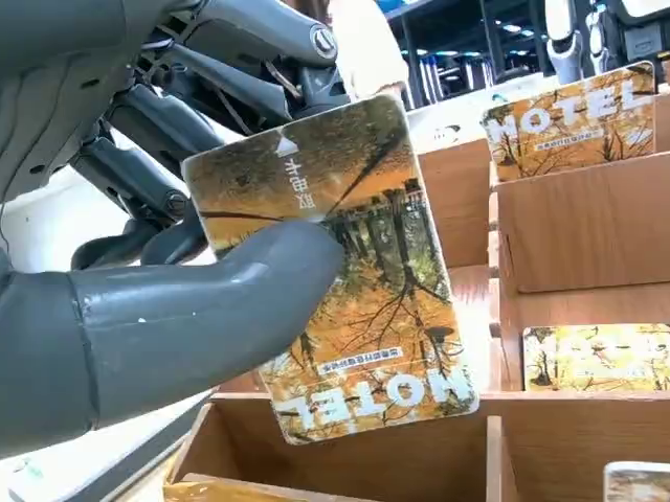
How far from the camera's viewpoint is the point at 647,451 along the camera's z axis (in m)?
0.105

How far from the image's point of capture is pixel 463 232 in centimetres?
22.9

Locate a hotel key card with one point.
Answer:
(343, 273)

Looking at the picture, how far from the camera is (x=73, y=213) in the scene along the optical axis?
0.941m

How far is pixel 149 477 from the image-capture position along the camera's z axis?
0.259 m

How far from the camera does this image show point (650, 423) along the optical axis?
0.337 feet

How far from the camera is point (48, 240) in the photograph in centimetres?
96.1

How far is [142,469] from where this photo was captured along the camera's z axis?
25.7 centimetres

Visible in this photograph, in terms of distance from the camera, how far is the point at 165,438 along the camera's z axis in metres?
0.271
